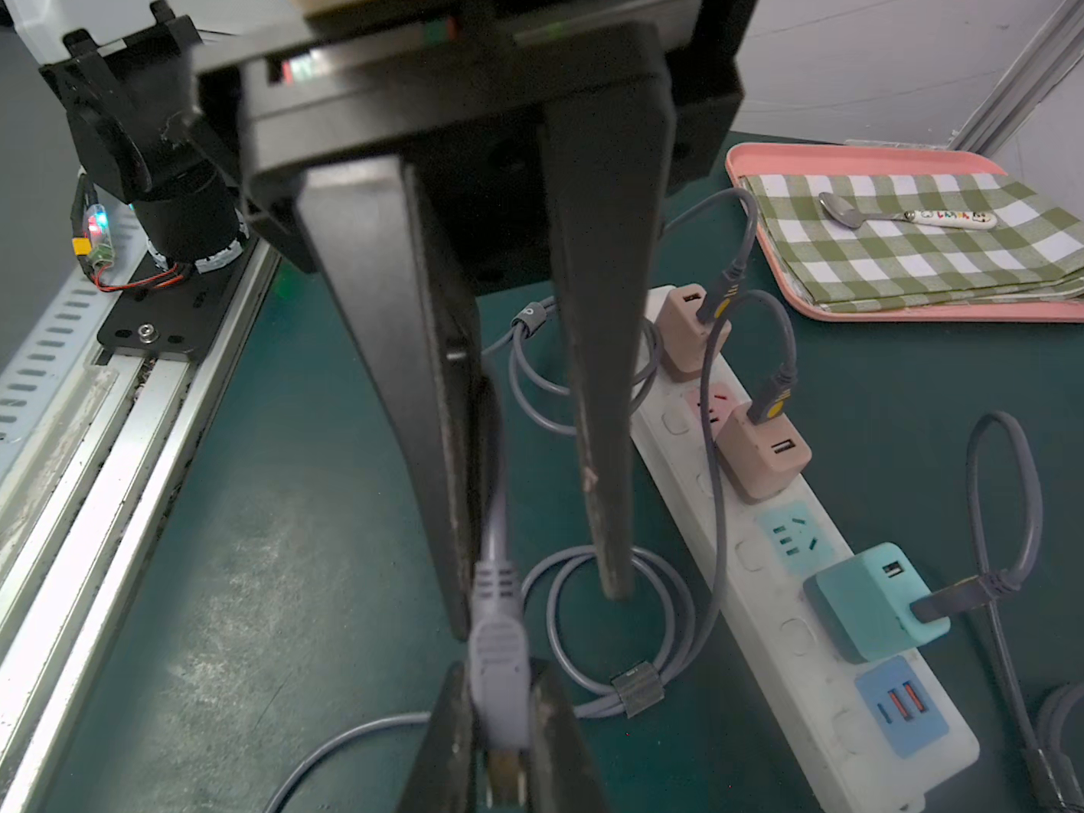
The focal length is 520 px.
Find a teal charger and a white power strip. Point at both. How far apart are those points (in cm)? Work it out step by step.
Teal charger: at (860, 592), depth ~ 24.7 cm
White power strip: at (876, 749), depth ~ 24.7 cm
Gap in the image plane ~ 7.0 cm
Depth gap = 24.7 - 24.7 = 0.0 cm
Straight-line distance = sqrt(gap in the image plane**2 + depth gap**2) = sqrt(7.0**2 + 0.0**2) = 7.0 cm
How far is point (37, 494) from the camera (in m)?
0.298
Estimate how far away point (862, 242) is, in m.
0.492
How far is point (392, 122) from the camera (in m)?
0.089
